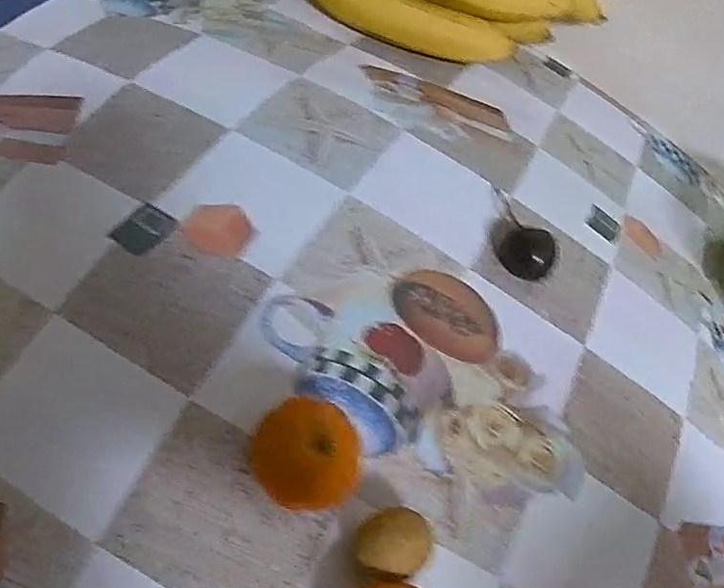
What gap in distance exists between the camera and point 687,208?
379mm

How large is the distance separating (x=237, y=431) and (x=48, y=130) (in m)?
0.18

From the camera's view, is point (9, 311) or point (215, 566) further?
point (9, 311)

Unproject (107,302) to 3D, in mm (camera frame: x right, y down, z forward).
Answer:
(-98, -1, 216)

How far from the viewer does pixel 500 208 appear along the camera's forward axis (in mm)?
303

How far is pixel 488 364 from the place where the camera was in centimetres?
24.8

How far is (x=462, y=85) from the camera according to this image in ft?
1.20

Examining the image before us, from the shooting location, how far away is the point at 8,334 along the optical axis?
0.20 metres

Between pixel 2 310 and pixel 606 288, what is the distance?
0.28 meters

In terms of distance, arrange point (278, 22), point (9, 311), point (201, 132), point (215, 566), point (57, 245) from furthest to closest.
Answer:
point (278, 22)
point (201, 132)
point (57, 245)
point (9, 311)
point (215, 566)

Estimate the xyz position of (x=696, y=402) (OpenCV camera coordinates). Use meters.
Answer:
(0.177, 0.049, 0.275)

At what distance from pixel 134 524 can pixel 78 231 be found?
0.408 ft

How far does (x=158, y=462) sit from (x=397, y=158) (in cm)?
18.9

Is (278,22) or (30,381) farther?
(278,22)

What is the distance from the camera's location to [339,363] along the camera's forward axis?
0.746 ft

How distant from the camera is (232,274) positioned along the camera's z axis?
0.24m

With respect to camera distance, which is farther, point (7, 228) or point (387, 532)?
point (7, 228)

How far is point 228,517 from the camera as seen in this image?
18.5cm

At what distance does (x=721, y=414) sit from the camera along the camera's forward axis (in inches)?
10.93

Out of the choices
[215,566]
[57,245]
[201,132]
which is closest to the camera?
[215,566]

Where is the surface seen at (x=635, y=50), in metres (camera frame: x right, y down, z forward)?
(0.199, -0.201, 0.398)

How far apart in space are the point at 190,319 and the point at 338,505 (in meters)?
0.09
